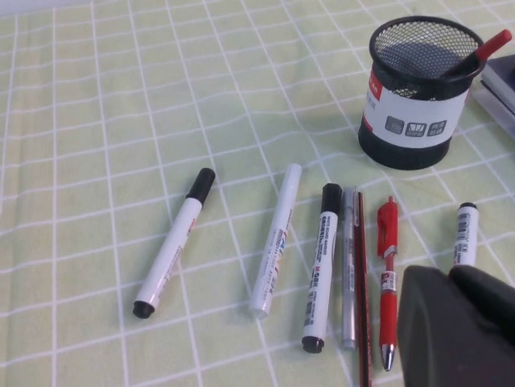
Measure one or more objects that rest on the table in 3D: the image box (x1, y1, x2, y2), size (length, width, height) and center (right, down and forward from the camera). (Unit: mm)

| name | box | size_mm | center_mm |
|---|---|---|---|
| white marker | [302, 183, 342, 354] | [143, 17, 16] | [50, 52, 370] |

